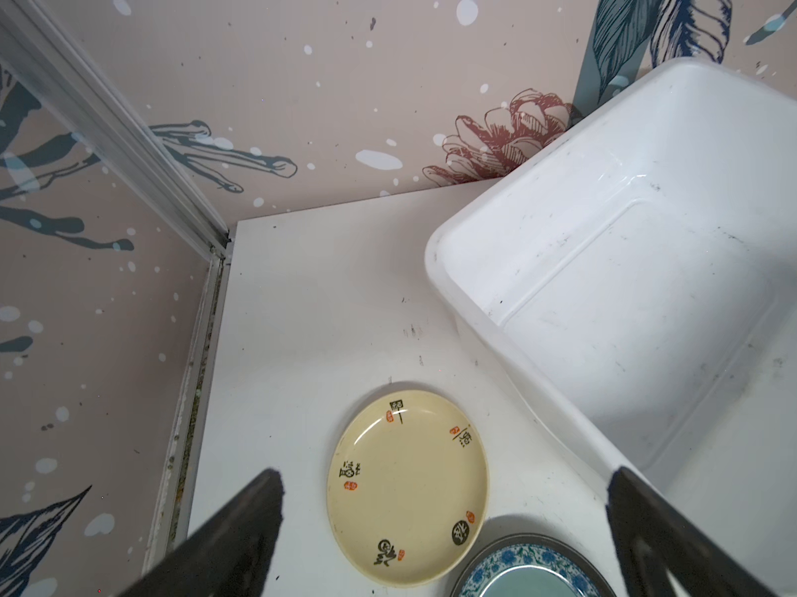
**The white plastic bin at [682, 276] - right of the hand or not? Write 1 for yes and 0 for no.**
1

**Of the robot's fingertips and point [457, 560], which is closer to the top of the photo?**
The robot's fingertips are closer to the top edge than point [457, 560].

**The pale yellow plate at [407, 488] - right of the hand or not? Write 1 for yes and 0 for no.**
0

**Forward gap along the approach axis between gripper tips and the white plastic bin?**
It's 31.6 centimetres.

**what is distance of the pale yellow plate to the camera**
Estimated at 32.3 centimetres.

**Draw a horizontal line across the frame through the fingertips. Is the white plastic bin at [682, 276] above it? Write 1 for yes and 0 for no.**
1.

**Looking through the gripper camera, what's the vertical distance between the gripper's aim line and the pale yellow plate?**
Nudge it 21.5 centimetres down.

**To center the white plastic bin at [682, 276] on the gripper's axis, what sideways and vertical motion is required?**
Move 30.3 centimetres right and 8.4 centimetres down.

